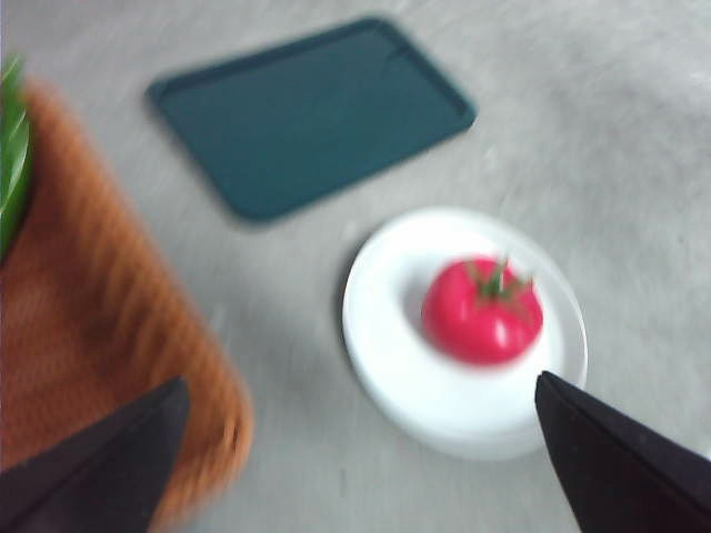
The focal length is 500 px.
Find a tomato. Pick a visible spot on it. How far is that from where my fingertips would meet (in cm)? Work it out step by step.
Where the fingertips would meet: pixel (367, 388), depth ≈ 12.3 cm
Tomato: pixel (482, 315), depth ≈ 31.6 cm
Forward = object depth - fingertip depth = 31.6 - 12.3 = 19.3 cm
Right of the fingertips ≈ 7.3 cm
Down from the fingertips ≈ 0.1 cm
Total distance = √(forward² + right² + down²) = √(19.3² + 7.3² + 0.1²) = 20.6 cm
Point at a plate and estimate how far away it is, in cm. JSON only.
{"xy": [470, 411], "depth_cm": 35.1}
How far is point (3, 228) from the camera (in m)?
0.30
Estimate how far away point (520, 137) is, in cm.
50.0
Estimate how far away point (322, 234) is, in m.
0.40
